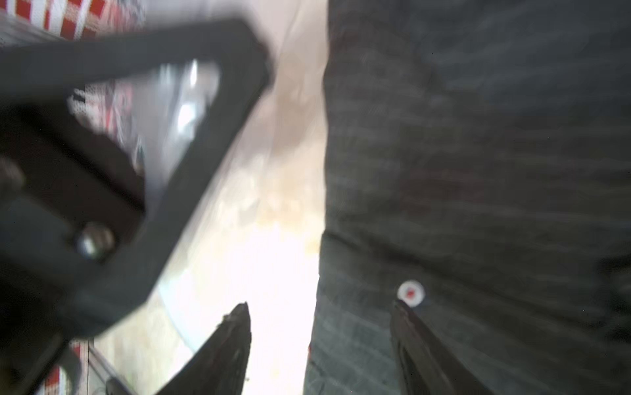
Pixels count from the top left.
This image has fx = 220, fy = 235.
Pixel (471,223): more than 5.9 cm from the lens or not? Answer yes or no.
yes
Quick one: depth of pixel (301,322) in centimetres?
18 cm
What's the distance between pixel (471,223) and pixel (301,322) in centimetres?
14 cm
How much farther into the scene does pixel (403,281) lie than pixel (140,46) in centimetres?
7 cm
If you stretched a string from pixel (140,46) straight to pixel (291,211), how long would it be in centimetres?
13 cm
